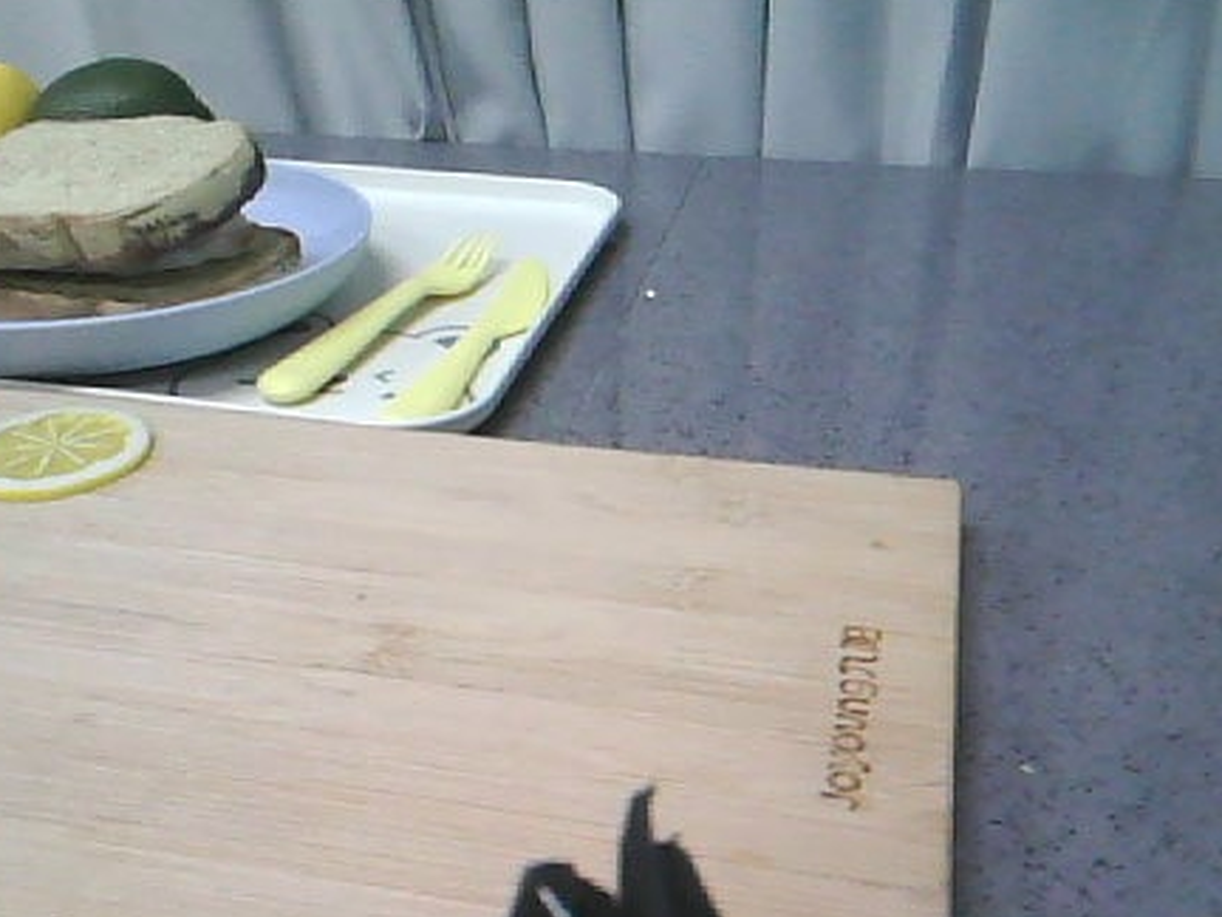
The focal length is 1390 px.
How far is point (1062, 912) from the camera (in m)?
0.304
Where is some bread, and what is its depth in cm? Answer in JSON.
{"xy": [94, 196], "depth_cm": 51.0}
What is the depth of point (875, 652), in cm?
35.5
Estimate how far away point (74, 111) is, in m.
0.653
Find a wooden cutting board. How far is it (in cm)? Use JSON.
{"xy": [171, 771], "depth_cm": 32.2}
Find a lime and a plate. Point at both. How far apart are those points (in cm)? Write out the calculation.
Lime: pixel (114, 89), depth ≈ 65.4 cm
Plate: pixel (326, 210), depth ≈ 62.5 cm
Gap across the image ≈ 12.2 cm
Depth gap = 65.4 - 62.5 = 2.9 cm
Distance = sqrt(gap across the image^2 + depth gap^2) = sqrt(12.2^2 + 2.9^2) = 12.5 cm
